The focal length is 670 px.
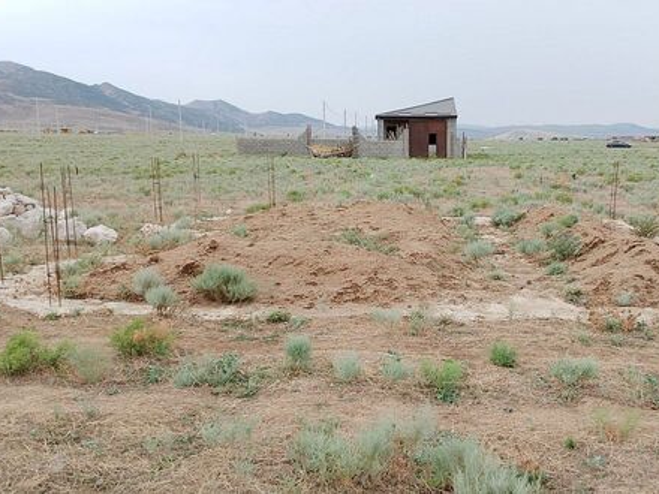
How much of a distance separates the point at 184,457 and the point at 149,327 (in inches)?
101

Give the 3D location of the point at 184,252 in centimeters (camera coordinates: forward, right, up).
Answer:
(1048, -221, -8)

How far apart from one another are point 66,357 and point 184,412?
5.25ft

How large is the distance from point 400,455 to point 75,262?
8121mm

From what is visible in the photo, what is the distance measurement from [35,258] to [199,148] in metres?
39.7

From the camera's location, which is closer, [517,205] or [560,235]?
[560,235]

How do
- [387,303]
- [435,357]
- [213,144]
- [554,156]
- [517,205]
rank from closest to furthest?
[435,357] < [387,303] < [517,205] < [554,156] < [213,144]

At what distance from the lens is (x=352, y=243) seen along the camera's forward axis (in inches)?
449

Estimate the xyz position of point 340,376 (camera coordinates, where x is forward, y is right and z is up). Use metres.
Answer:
(5.64, 0.10, -1.10)

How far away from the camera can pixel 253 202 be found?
63.9 ft

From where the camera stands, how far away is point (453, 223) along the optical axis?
15.3 meters

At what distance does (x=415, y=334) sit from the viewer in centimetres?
723

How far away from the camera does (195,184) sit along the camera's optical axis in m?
22.5

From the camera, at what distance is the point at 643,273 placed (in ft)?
29.7

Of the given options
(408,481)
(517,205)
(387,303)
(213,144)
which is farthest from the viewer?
(213,144)

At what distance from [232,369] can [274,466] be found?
5.73 ft

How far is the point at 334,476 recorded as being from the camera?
4.01m

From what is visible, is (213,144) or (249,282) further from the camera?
(213,144)

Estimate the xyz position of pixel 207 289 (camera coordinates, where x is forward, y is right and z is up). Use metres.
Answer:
(8.83, -1.58, -0.56)

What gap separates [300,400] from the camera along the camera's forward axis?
5280mm

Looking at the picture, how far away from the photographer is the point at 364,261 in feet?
32.2

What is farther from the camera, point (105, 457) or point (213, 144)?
point (213, 144)

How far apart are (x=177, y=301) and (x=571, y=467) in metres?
5.65
